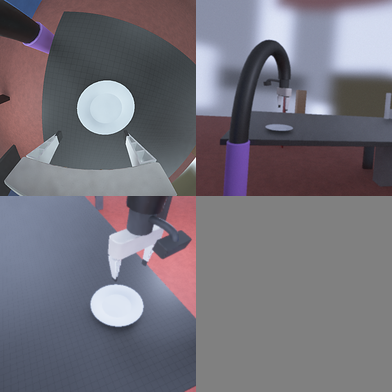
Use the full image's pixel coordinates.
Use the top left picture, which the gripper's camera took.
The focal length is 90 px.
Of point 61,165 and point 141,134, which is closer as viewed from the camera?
point 141,134

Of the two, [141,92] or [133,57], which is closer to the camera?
[133,57]

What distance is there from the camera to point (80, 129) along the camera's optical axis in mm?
298

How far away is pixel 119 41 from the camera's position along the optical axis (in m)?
0.233

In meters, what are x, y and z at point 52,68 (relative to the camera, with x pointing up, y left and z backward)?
(0.090, 0.137, -0.248)

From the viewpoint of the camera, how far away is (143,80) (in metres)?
0.263

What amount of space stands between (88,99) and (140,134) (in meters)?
0.232

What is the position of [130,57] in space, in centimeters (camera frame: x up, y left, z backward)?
(12.0, -9.6, -24.5)

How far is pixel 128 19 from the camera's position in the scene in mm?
780

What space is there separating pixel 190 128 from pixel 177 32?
4.667ft

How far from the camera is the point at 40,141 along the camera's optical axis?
115.5cm

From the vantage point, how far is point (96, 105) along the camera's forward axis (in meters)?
0.275

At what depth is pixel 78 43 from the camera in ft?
0.765

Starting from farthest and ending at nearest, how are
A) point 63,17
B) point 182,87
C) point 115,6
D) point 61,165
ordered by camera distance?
point 115,6, point 61,165, point 182,87, point 63,17

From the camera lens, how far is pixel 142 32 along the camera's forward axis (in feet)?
0.735

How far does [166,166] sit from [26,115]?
1.643 meters

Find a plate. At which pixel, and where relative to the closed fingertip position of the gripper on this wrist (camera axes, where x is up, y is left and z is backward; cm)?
(106, 107), offset (3.5, -3.5, -12.5)

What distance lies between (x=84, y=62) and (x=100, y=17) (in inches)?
6.18
